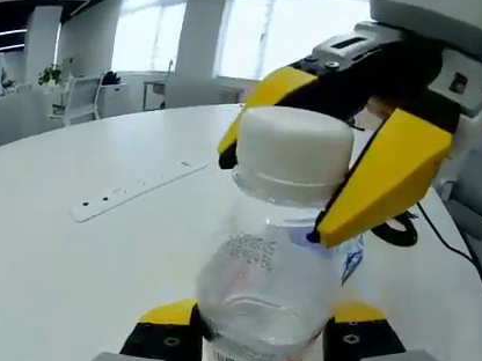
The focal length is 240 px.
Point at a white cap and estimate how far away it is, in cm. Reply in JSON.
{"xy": [294, 148], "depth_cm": 5.8}
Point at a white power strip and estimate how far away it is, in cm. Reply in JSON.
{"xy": [126, 188], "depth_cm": 35.4}
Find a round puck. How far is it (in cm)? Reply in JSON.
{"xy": [396, 231], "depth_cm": 34.9}
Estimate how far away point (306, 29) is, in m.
2.105
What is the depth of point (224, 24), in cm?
237.3
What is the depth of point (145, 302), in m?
0.184
